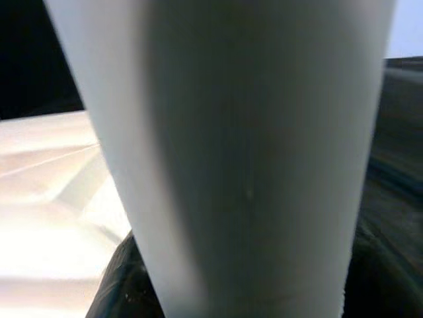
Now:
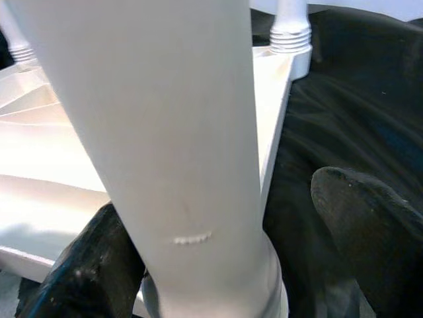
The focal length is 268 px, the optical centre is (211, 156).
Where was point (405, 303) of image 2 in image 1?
out of view
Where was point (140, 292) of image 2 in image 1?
out of view
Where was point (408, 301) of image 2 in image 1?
out of view
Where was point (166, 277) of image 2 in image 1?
out of view
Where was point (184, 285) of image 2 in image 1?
out of view
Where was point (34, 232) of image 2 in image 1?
out of view
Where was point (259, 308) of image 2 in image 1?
out of view
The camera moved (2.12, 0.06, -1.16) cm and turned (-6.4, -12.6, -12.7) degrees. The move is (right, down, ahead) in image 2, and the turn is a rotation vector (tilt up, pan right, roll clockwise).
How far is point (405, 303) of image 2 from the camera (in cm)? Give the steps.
In image 1: out of view, so can't triangulate
Depth ≈ 6.1 cm
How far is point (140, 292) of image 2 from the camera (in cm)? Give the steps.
In image 1: out of view, so can't triangulate
Depth ≈ 8.0 cm
